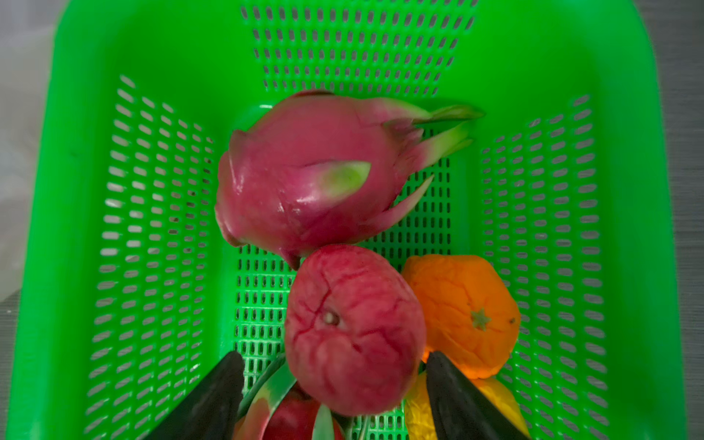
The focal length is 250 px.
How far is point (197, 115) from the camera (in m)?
0.168
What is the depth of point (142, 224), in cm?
13.4
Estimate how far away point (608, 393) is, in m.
0.113
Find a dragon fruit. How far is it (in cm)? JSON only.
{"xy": [314, 173], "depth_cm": 11.1}
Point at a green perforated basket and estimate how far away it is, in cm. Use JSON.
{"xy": [143, 298], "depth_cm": 13.4}
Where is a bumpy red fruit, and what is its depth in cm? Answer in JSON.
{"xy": [355, 324], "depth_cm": 8.5}
